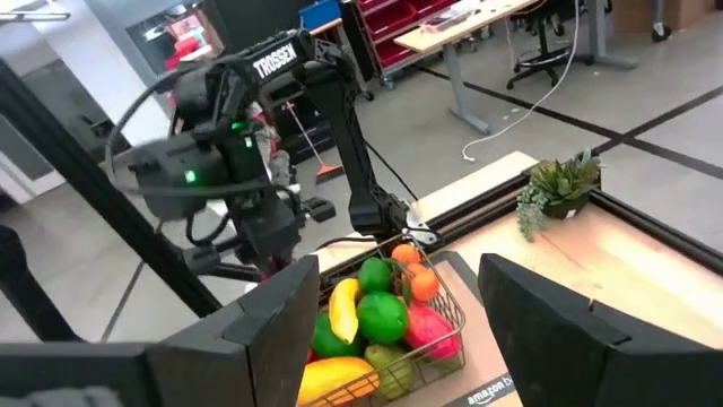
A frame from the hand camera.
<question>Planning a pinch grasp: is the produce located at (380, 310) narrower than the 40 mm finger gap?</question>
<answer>No</answer>
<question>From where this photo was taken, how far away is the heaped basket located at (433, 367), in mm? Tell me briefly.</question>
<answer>It's about 535 mm away.</answer>
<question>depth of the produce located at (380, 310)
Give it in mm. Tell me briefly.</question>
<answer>I'd estimate 475 mm.</answer>
